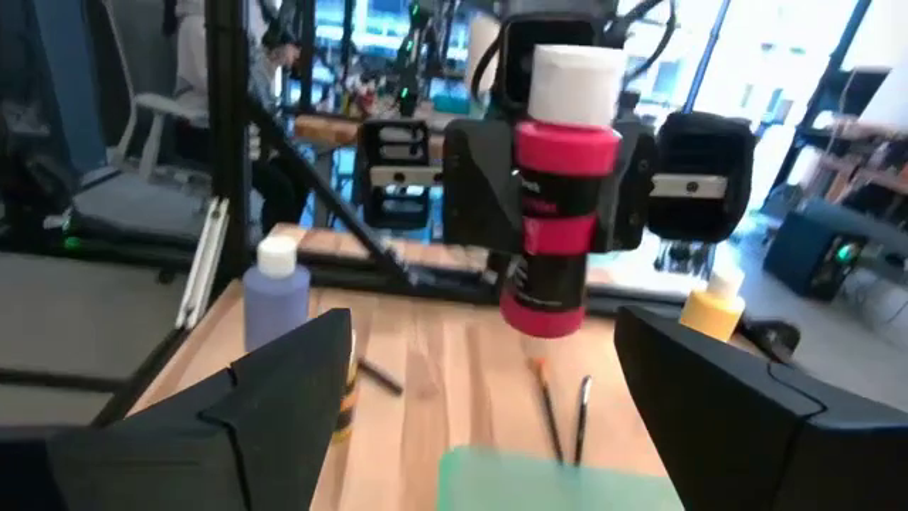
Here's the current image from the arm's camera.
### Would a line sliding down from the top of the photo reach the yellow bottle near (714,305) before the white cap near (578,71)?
No.

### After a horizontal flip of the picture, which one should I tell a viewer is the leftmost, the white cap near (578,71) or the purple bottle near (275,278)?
The white cap.

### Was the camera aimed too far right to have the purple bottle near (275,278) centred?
Yes.

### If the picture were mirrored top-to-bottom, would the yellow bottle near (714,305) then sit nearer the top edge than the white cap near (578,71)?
Yes.

